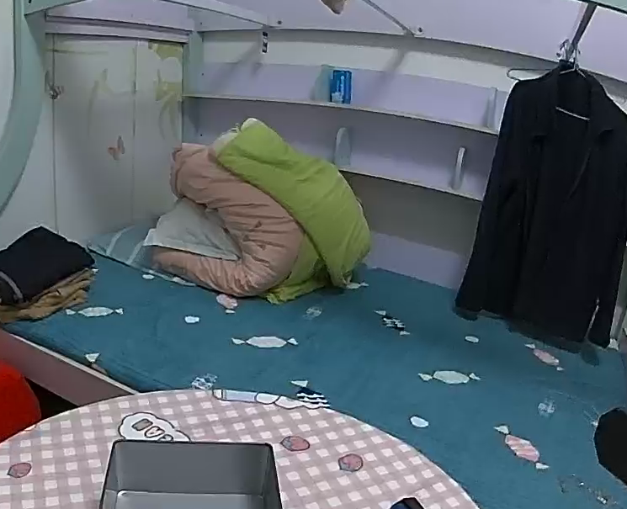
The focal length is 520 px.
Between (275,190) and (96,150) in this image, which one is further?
(96,150)

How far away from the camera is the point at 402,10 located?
1.794 m

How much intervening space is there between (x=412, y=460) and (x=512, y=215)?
4.020 feet

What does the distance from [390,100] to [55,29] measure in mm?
1197

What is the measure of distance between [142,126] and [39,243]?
760mm

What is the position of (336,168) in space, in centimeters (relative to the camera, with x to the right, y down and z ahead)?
(8.7, -30.0, 180.6)

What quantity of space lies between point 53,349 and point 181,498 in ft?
3.105

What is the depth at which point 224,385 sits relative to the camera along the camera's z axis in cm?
113.5

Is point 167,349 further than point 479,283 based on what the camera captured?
No

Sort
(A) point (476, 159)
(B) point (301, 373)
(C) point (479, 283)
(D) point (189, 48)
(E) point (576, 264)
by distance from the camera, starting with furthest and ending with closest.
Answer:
(D) point (189, 48) > (A) point (476, 159) > (C) point (479, 283) > (E) point (576, 264) > (B) point (301, 373)

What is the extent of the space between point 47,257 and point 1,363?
1.132 feet

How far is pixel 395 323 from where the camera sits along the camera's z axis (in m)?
1.594

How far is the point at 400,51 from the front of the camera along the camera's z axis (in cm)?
186.6

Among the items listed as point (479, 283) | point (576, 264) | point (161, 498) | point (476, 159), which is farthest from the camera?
point (476, 159)

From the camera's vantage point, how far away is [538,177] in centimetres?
152.4

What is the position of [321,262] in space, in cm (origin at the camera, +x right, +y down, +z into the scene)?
(2.5, 2.6, 168.6)

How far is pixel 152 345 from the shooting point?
126.1cm

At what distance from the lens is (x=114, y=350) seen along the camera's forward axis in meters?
1.212

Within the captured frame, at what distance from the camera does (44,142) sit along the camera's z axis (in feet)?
5.044

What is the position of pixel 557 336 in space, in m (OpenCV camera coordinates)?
(0.872, 0.238, 1.663)

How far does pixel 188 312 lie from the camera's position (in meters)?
1.475

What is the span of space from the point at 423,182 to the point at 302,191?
1.667 ft

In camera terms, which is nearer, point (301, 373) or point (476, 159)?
point (301, 373)
